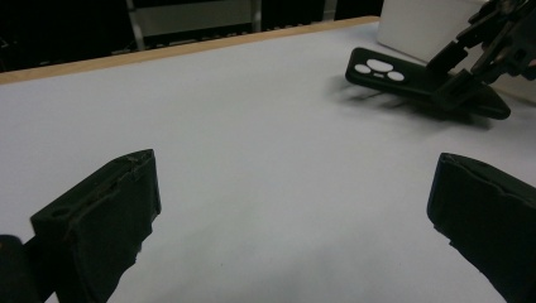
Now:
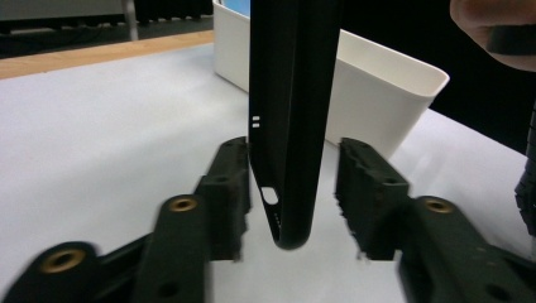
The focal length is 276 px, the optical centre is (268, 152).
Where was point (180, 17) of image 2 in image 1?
[292, 24]
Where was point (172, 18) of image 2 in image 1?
[286, 26]
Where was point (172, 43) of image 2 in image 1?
[330, 27]
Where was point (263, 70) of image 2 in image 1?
out of view
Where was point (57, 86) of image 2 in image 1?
[273, 48]
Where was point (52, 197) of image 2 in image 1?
[302, 100]
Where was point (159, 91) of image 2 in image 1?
[339, 53]
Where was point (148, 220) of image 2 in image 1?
[365, 116]
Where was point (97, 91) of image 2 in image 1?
[298, 51]
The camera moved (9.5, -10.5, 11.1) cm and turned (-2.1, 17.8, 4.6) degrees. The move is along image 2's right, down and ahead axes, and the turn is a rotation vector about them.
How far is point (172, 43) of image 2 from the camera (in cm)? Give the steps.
In image 1: (330, 27)
Lens distortion: small
Corrected for the turn = (330, 27) rotated by (2.1, -17.8, -4.6) degrees = (233, 15)
Shift in x = 233 − 172 = 61 px
Pixels from centre = 233 − 268 = -35 px
Depth = (focal length × move right − pixels from centre × move ahead) ÷ shift = (276 × 9.5 − (-35) × 11.1) ÷ 61 = (2622 − (-388.5)) ÷ 61 = 3010.5 ÷ 61 = 49.4 cm
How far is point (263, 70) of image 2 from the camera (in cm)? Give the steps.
In image 1: out of view, so can't triangulate
Depth by eye ≈ 12.3 cm
